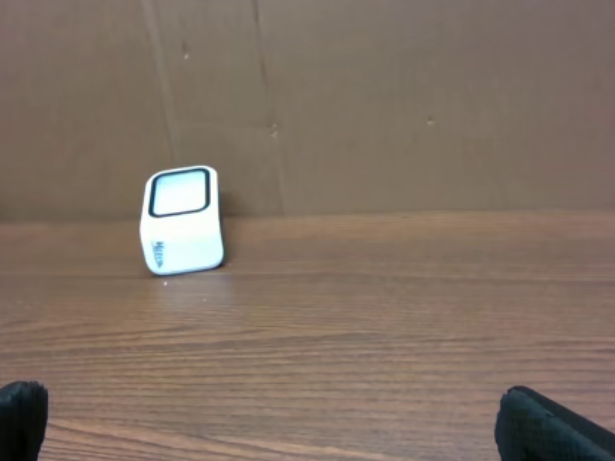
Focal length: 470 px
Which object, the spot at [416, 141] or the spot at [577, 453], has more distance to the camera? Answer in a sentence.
Comparing how far the spot at [416, 141] and the spot at [577, 453] are from the camera, the farther is the spot at [416, 141].
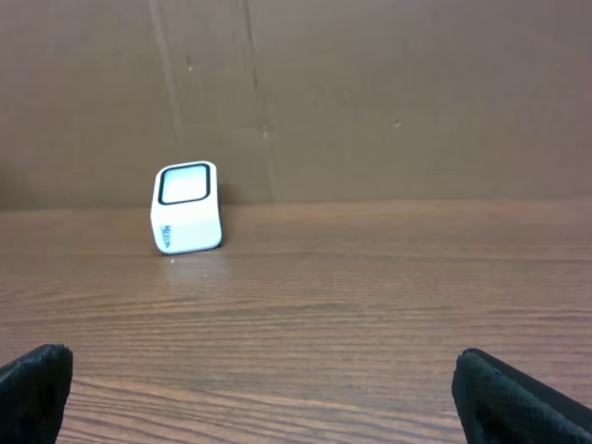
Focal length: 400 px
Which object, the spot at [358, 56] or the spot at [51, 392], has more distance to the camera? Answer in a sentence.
Comparing how far the spot at [358, 56] and the spot at [51, 392] are from the camera, the farther is the spot at [358, 56].
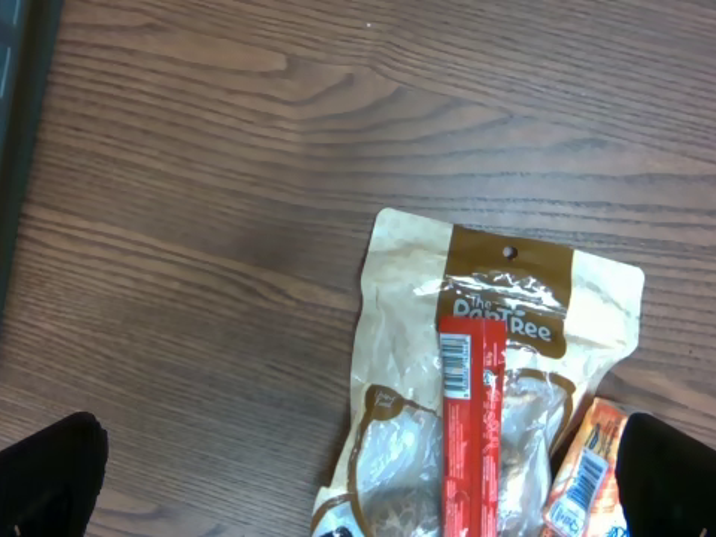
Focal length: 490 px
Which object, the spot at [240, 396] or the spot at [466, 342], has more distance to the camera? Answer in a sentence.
Comparing how far the spot at [240, 396] and the spot at [466, 342] are from the camera, the farther is the spot at [240, 396].
